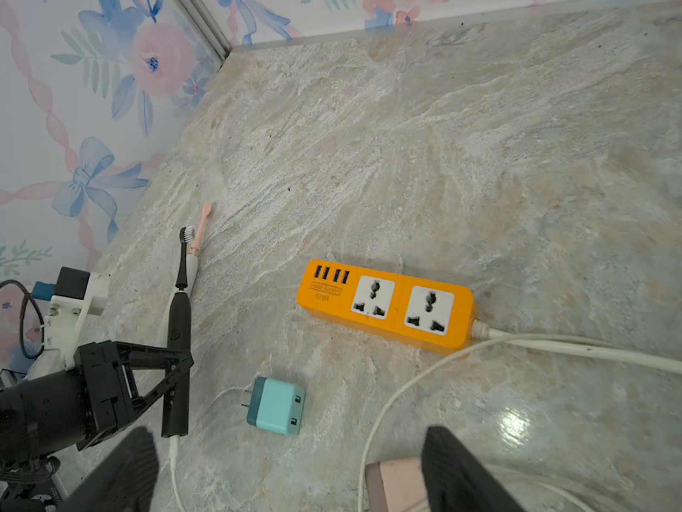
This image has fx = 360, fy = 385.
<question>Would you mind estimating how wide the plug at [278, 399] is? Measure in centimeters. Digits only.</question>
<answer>4.9</answer>
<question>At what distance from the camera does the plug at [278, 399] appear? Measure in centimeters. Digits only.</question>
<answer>33.0</answer>
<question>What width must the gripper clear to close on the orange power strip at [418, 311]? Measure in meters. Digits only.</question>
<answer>0.052</answer>
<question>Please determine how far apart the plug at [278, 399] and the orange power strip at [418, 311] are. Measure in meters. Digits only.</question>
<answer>0.145</answer>
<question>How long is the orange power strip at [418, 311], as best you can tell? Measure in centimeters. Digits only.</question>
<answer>15.7</answer>
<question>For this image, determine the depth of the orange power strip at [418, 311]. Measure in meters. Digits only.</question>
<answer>0.301</answer>
